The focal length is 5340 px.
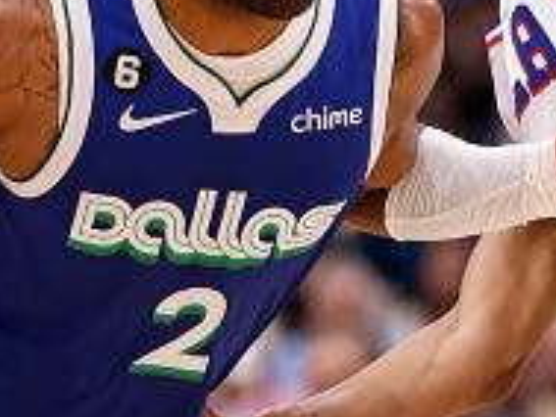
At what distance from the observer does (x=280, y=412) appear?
10776 mm

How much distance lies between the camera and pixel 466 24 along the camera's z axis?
2449 centimetres

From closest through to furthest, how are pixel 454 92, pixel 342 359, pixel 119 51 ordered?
1. pixel 119 51
2. pixel 342 359
3. pixel 454 92

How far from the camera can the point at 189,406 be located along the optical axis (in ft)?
30.9

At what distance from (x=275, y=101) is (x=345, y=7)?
373 mm

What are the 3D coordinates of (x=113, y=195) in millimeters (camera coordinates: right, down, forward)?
(-277, -22, 8974)

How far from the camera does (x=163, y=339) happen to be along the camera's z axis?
364 inches

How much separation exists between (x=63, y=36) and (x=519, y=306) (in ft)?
7.03

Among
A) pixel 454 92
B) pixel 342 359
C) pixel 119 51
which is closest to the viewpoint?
pixel 119 51

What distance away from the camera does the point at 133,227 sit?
29.6 ft

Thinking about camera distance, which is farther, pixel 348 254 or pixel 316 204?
pixel 348 254

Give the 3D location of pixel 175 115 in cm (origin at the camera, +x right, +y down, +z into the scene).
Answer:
(-17, -16, 902)

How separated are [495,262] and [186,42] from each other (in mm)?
1941

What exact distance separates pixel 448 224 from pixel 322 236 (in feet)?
1.42

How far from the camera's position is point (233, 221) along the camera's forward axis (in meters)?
9.17

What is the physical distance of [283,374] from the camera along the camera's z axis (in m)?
19.2

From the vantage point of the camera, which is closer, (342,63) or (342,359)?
(342,63)

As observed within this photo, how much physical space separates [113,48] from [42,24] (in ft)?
0.46

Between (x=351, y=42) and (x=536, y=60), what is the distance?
1.34 feet

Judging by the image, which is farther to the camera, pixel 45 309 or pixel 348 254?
pixel 348 254

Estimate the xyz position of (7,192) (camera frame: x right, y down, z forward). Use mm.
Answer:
(-458, -27, 9027)

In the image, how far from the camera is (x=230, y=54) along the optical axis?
9.13 metres

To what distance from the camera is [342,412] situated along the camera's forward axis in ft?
35.4
